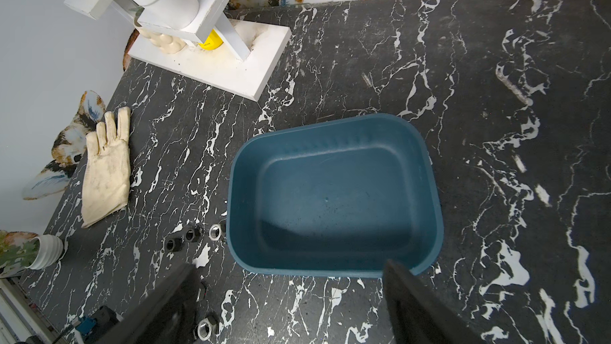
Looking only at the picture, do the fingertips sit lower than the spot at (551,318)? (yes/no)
No.
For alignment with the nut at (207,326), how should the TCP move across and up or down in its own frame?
Left by 4.8 in; down by 11.0 in.
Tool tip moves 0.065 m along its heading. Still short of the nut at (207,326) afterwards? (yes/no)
Yes.
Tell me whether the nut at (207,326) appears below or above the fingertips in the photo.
Below.
